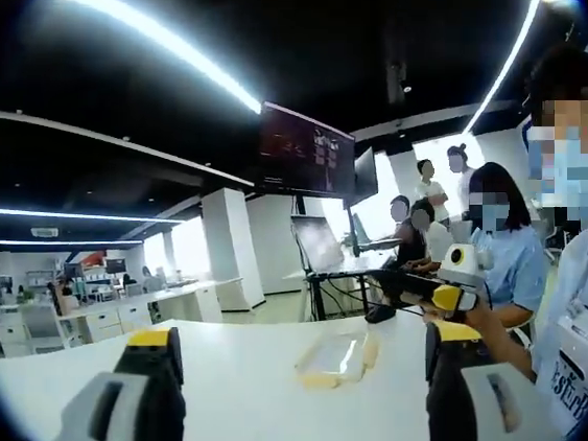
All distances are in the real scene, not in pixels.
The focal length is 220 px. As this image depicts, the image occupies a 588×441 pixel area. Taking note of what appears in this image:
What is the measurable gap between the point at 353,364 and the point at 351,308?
8.318 ft

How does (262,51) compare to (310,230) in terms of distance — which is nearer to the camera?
(310,230)

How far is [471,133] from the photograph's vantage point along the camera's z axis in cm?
349.1

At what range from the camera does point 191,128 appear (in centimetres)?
273.9

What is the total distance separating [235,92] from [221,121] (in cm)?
114.5

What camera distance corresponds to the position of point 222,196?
4162 mm

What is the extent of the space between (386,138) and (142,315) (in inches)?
208.96

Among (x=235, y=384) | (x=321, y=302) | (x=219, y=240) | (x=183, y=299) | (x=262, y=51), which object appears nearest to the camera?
(x=235, y=384)

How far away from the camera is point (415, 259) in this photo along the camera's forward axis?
1.805 metres

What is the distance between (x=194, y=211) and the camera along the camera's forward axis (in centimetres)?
508.6

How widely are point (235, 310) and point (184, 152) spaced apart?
9.907 feet

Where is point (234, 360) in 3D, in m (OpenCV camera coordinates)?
(-0.156, 0.356, 0.469)

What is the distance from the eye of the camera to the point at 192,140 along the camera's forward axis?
302.5 centimetres

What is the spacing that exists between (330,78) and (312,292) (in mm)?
2815

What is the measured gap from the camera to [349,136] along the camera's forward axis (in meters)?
1.094

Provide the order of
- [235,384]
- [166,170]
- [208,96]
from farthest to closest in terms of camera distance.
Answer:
1. [166,170]
2. [208,96]
3. [235,384]

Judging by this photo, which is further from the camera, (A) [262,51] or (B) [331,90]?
(B) [331,90]

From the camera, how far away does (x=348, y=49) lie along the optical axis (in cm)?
200.1

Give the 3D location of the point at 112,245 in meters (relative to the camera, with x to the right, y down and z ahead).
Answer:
(-5.477, 0.687, 4.916)

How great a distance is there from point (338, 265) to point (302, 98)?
2.817 metres

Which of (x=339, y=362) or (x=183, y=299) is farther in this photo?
(x=183, y=299)

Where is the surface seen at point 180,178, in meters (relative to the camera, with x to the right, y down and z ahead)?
(-2.157, -0.810, 3.729)

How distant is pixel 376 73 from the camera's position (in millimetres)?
2487
